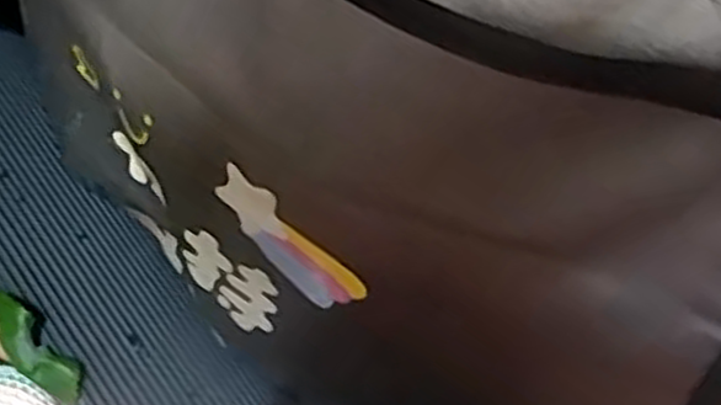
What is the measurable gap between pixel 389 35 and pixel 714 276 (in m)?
0.082

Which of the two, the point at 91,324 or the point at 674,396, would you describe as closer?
the point at 674,396

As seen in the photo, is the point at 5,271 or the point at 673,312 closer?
the point at 673,312

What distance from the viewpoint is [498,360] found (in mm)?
240

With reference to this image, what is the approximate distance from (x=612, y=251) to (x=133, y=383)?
0.176 meters

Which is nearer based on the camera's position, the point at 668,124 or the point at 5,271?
the point at 668,124

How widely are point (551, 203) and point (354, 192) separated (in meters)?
0.044

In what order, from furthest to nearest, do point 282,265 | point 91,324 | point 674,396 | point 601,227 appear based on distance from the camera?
point 91,324 > point 282,265 > point 674,396 > point 601,227

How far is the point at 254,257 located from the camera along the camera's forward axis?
0.251 metres

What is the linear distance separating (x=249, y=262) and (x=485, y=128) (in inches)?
3.70

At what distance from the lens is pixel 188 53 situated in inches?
8.56

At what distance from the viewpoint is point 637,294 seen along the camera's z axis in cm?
20.6

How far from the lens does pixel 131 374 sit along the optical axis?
30.5 cm

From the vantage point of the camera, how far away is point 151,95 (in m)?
0.241

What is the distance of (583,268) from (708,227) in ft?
0.091

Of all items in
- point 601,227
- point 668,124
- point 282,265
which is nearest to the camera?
point 668,124

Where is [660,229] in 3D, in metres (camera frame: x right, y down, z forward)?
(0.059, 0.006, 0.192)

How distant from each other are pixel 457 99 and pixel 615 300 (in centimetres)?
6.2

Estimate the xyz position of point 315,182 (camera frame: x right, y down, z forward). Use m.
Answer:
(-0.011, -0.005, 0.216)

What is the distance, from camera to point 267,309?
26.7cm

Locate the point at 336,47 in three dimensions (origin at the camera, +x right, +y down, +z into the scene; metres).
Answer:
(-0.006, -0.031, 0.185)

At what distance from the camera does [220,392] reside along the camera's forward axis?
312mm

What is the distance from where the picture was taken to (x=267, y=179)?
0.224 m
